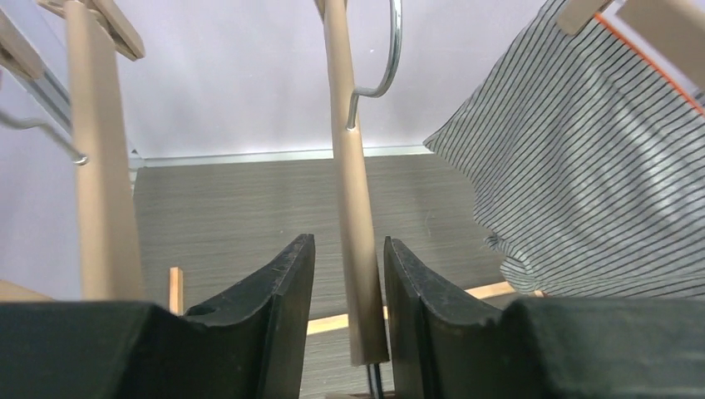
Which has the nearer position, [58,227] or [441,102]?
[58,227]

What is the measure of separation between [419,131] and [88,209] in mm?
670

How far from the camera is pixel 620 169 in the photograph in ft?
0.955

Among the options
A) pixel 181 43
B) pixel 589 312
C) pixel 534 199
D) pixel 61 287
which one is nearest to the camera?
pixel 589 312

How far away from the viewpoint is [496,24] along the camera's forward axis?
21.54 inches

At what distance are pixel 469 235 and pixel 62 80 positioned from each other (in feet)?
2.350

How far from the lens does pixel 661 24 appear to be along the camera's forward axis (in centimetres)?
23.1

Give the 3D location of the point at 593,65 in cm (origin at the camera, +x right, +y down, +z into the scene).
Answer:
(18.8, -10.7, 27.8)

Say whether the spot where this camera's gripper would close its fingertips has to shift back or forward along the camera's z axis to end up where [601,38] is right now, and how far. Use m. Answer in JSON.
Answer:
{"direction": "forward", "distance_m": 0.116}

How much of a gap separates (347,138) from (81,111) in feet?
0.376

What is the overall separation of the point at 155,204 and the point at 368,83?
444 mm

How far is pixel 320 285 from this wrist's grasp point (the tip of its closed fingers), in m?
0.482

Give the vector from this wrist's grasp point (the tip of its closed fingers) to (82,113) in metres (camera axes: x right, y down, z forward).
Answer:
(-0.112, -0.055, 0.002)

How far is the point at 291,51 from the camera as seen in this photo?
1.787 feet

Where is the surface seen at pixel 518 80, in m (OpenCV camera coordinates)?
(0.155, -0.113, 0.333)

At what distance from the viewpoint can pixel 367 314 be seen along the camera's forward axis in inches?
5.35

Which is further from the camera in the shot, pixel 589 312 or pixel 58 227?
pixel 58 227

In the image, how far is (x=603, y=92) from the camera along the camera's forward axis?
28.3 centimetres

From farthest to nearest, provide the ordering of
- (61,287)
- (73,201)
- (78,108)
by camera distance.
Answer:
1. (73,201)
2. (61,287)
3. (78,108)

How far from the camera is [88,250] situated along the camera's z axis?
136 mm

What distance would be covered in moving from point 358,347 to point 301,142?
24.71 inches

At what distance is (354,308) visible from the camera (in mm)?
139

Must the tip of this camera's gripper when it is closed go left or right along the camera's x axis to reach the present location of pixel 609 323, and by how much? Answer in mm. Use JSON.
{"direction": "right", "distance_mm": 26}

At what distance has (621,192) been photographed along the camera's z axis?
0.964ft

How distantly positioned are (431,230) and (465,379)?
25.45 inches

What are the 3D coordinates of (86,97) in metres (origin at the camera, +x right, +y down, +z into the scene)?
(-0.115, -0.045, 0.154)

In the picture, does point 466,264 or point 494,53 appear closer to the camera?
point 494,53
